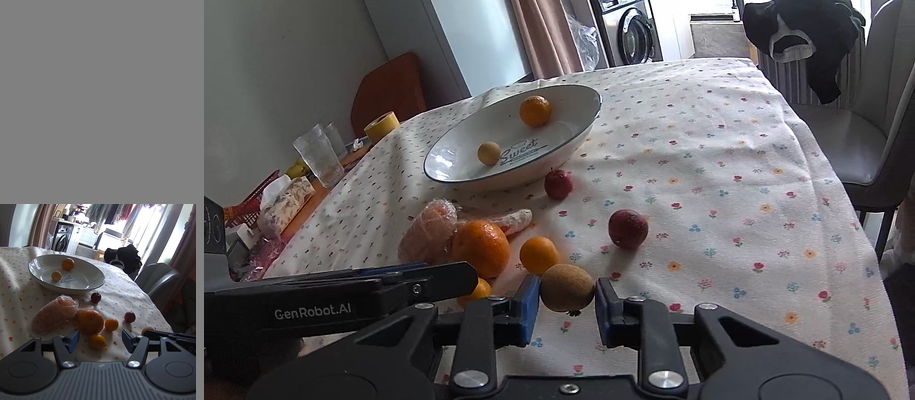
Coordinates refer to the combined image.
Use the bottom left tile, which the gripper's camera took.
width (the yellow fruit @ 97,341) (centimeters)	2.6
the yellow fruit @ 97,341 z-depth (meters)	0.159
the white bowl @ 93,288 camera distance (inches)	9.0
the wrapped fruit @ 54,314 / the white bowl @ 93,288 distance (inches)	4.1
